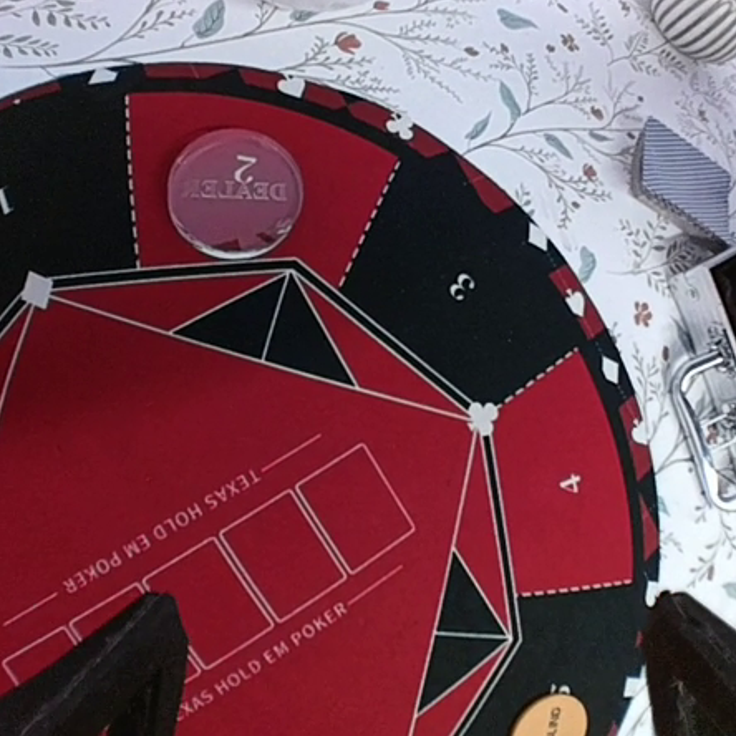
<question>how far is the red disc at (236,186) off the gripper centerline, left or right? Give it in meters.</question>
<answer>0.077 m left</answer>
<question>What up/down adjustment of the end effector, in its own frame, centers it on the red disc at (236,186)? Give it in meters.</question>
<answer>0.050 m up</answer>
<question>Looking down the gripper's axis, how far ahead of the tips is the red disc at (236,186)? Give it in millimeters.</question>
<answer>174 mm</answer>
